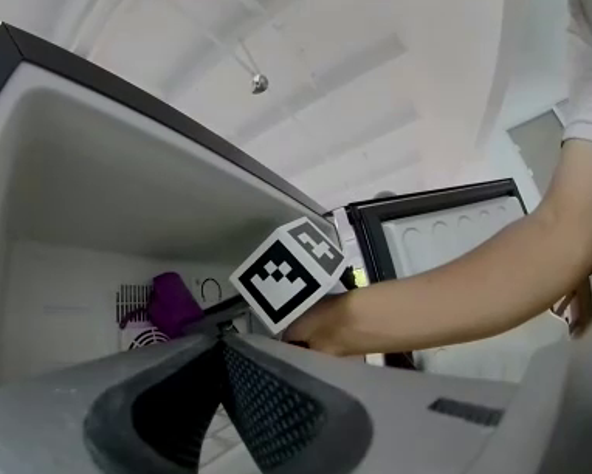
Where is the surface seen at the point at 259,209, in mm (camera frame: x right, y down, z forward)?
(-35, -27, 228)

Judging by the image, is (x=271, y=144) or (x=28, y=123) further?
(x=271, y=144)

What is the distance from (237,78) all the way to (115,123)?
2.991 meters

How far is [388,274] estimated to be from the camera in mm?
340

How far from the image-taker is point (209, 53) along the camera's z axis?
198.4 cm

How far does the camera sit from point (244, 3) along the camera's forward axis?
1637 mm

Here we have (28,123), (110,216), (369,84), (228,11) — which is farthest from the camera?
(369,84)

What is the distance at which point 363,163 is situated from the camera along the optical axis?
14.740 feet

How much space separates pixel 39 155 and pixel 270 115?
135.14 inches

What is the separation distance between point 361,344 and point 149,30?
286.0cm

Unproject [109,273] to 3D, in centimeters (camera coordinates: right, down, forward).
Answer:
(-21.9, 5.1, 22.1)

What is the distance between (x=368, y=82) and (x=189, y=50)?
93.90 inches

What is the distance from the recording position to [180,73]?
2.061 meters

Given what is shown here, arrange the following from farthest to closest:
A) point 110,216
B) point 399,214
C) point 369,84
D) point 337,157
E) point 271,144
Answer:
point 337,157 → point 271,144 → point 369,84 → point 399,214 → point 110,216

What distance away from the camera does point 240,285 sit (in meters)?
0.197

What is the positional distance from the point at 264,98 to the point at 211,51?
0.942 m

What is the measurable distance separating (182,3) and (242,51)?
83.5 cm

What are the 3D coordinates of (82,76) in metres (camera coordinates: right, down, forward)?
(-0.094, -0.077, 0.063)

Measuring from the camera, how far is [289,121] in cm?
325.7

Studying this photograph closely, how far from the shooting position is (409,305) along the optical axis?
201mm

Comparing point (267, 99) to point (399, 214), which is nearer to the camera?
point (399, 214)

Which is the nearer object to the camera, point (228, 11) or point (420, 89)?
point (228, 11)

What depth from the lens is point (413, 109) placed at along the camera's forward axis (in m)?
3.634
